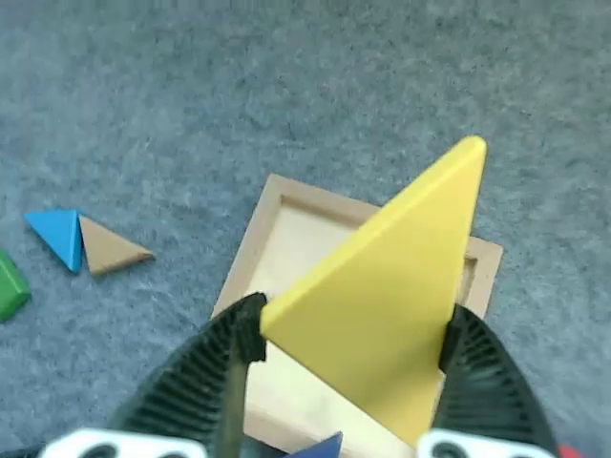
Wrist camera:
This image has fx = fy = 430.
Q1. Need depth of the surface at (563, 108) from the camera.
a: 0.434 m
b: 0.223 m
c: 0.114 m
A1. b

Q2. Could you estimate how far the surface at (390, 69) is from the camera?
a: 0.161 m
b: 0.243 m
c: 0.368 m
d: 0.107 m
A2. b

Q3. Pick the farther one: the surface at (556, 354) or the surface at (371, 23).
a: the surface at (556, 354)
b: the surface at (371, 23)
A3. b

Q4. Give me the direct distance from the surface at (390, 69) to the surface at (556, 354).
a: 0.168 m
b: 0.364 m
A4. a

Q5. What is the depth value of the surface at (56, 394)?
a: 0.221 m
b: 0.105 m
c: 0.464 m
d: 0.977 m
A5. a

